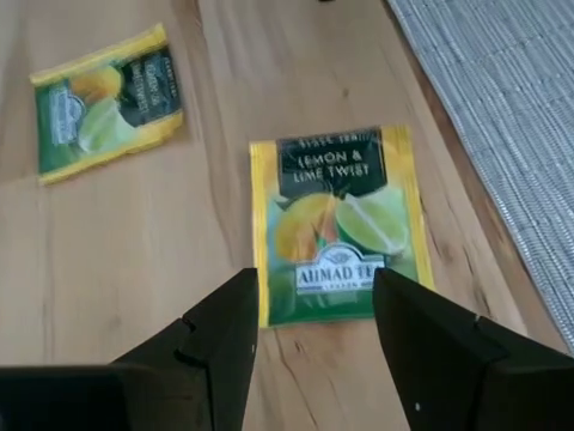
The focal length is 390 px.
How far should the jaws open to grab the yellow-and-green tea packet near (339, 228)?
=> About 6.3 centimeters.
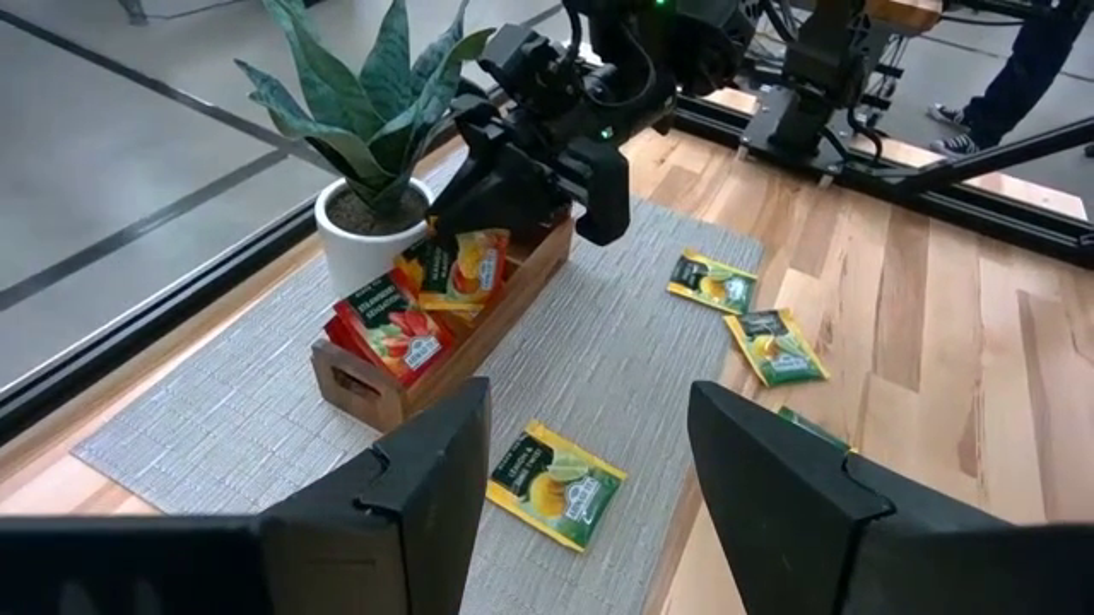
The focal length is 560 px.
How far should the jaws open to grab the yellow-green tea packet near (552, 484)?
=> About 7.4 centimeters.
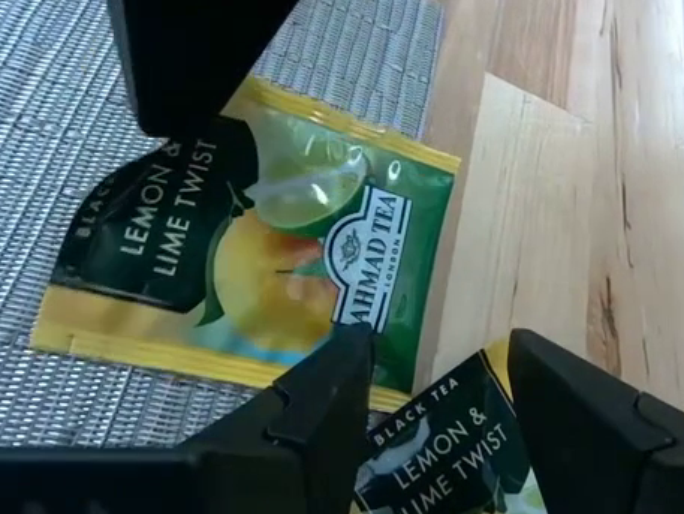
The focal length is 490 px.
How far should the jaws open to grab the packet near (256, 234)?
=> About 6.7 centimeters.
